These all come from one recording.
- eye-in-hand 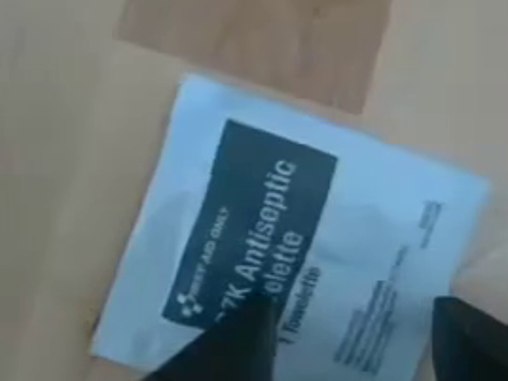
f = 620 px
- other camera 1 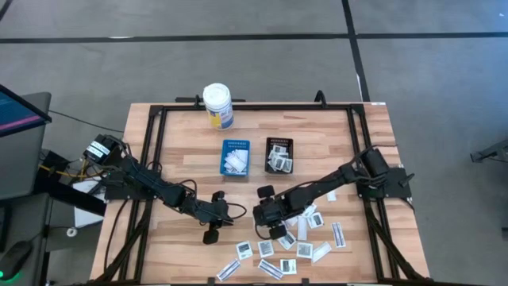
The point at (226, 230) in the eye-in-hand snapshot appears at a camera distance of 104 mm.
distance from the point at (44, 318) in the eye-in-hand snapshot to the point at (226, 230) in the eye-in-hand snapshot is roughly 32 mm
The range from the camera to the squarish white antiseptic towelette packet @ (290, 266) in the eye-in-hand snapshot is 104 mm.
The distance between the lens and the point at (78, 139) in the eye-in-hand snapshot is 103 mm.
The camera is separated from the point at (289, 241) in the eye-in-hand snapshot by 105 mm.
